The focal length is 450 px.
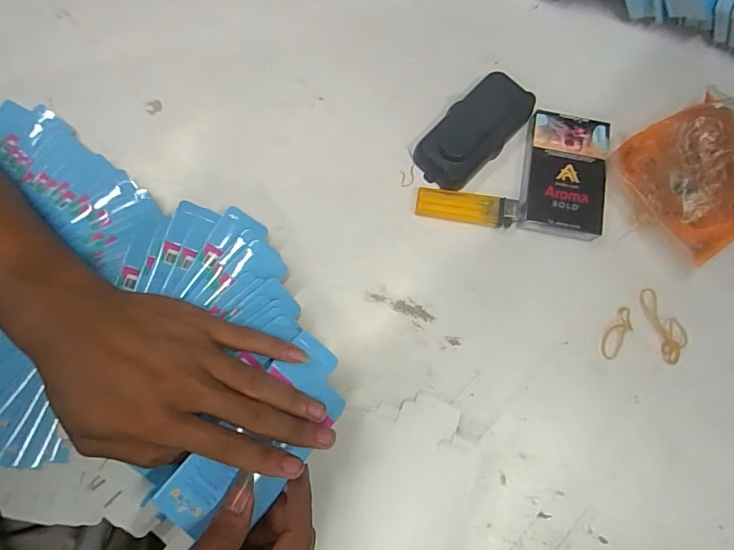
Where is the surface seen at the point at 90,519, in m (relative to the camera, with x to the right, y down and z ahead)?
(-0.185, 0.163, 0.298)

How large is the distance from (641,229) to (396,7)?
278mm

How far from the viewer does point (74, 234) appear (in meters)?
0.317

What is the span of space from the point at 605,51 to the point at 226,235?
1.175 ft

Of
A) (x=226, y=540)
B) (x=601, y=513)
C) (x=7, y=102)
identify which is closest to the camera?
(x=226, y=540)

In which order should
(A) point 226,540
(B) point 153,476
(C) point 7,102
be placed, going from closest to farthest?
(A) point 226,540 < (B) point 153,476 < (C) point 7,102

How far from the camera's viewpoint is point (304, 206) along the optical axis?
360mm

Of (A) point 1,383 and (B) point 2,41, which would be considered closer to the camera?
(A) point 1,383

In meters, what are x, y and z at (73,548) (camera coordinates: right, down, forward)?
(-0.215, 0.200, 0.326)

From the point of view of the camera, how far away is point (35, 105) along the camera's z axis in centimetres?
35.8

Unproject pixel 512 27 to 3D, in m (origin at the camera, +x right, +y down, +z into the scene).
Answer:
(0.129, -0.218, 0.392)

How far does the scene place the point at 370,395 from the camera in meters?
0.328

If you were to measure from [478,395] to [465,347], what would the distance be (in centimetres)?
3.6

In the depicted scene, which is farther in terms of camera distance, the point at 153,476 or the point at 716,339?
the point at 716,339

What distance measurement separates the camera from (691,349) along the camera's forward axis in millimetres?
341

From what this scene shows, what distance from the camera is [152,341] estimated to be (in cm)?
26.4

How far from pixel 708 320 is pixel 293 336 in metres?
0.317

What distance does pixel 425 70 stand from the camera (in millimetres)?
385

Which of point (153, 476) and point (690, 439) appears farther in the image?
point (690, 439)

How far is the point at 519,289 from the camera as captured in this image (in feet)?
1.142

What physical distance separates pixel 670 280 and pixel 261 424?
0.325 m

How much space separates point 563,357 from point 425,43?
28.7 cm

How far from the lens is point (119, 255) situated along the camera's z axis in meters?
0.314
